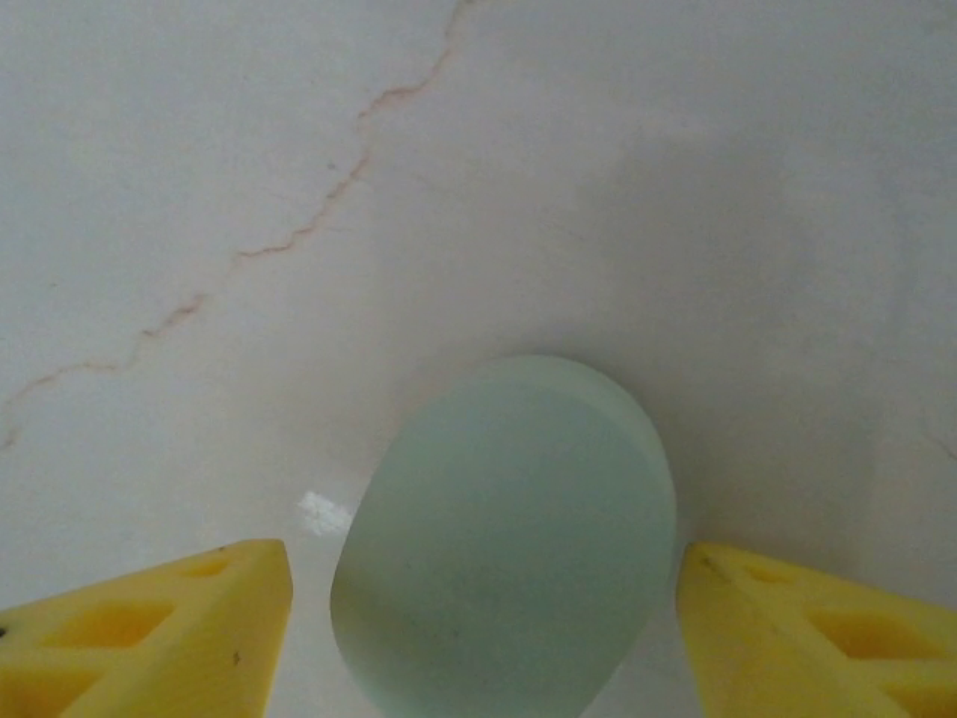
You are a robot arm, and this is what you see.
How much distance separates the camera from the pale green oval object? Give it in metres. 0.079 metres.
